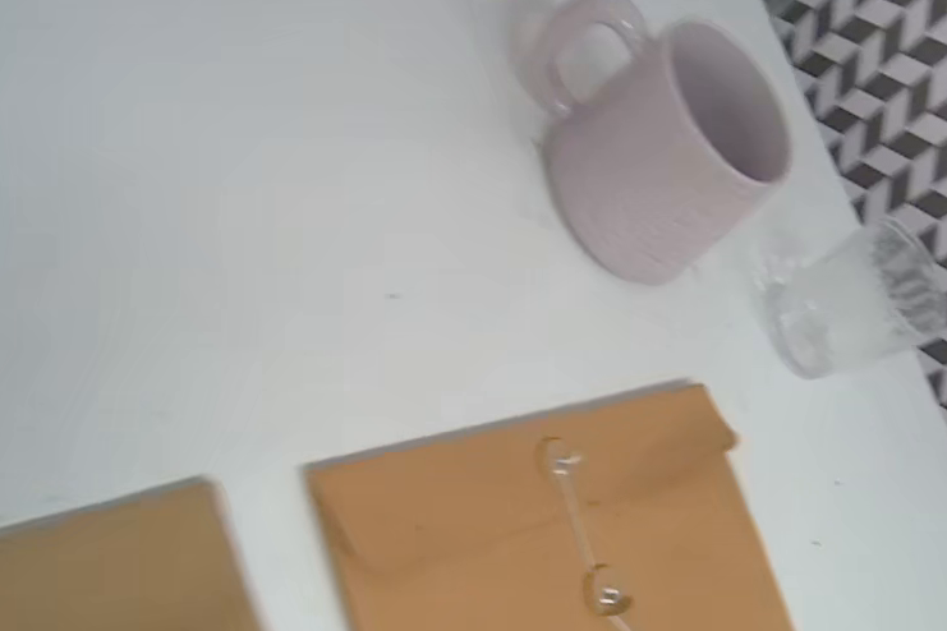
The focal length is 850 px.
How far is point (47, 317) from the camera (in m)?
0.29
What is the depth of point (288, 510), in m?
0.32
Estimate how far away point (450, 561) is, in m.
0.35
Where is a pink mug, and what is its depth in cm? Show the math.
Pixel: (670, 148)
Endpoints: (547, 23), (733, 225)
Apparent span = sqrt((733 - 547)**2 + (225 - 23)**2) = 275 px
True span ~ 13.2 cm
Distance from the camera = focal length * true span / apparent span = 850 * 13.2 / 275 = 40.8 cm
